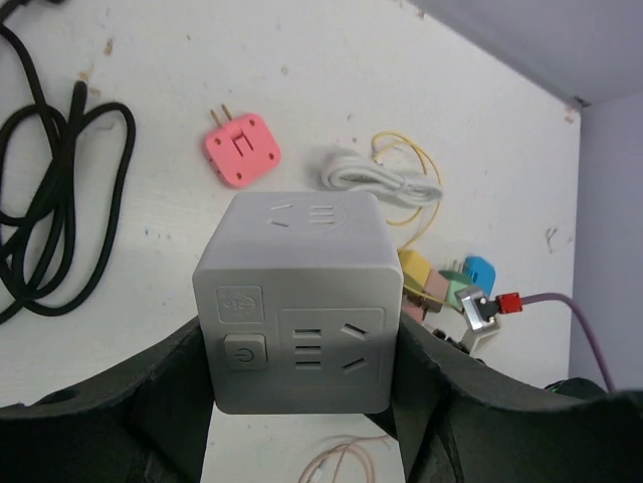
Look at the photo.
### Which side edge of the image does the yellow plug at (416, 267) fail to be nearer to than the white power block at (297, 277), right or left?
[A] right
[B] left
[B] left

### If a scanner swept across the photo starting from its right edge, which would it reach first, the white power block at (297, 277) or the yellow plug at (416, 267)?
[A] the yellow plug
[B] the white power block
[A] the yellow plug

